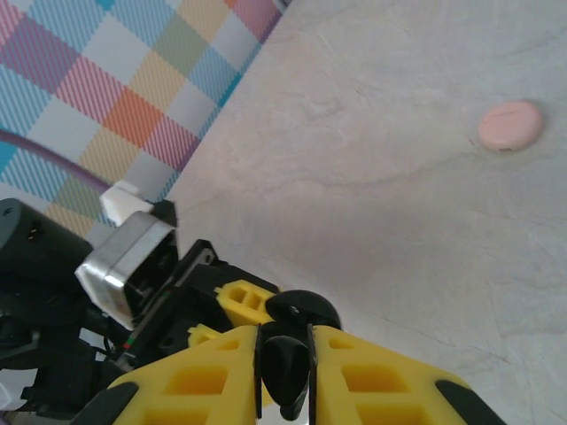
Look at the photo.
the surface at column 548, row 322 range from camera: 9.8 inches
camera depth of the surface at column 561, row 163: 11.3 inches
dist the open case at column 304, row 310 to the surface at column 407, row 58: 15.6 inches
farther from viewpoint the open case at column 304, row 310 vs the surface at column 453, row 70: the surface at column 453, row 70
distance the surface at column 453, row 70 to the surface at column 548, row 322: 11.2 inches
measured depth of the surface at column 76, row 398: 16.9 inches
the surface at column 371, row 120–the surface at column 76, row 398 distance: 20.1 inches
